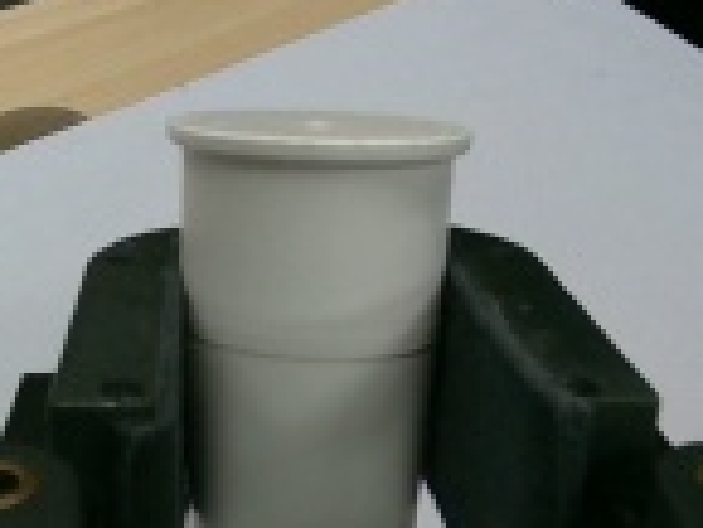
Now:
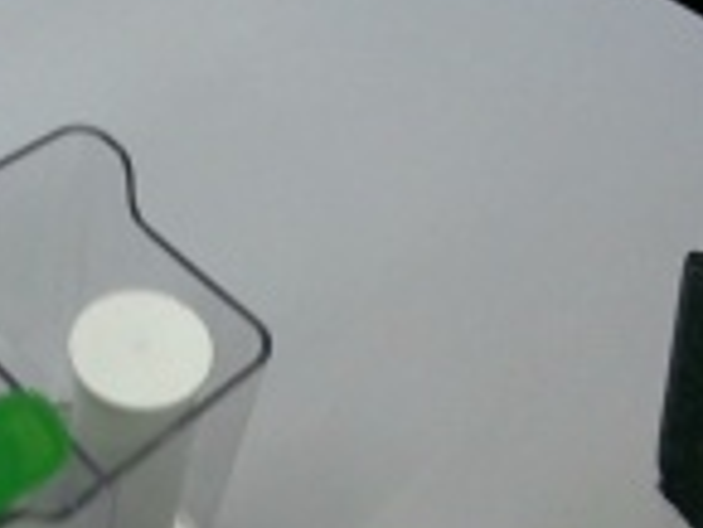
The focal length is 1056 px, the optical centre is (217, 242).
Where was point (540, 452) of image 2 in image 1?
out of view
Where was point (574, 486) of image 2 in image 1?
out of view
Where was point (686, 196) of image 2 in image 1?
out of view
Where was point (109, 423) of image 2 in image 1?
out of view
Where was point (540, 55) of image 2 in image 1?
out of view
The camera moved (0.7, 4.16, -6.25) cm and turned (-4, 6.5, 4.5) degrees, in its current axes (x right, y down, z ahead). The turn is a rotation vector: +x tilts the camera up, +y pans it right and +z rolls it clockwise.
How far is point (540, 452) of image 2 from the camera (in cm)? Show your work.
Same point in image 1: out of view, so can't triangulate
Estimated depth ≈ 29.9 cm
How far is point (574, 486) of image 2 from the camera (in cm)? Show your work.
Same point in image 1: out of view, so can't triangulate
Estimated depth ≈ 29.3 cm
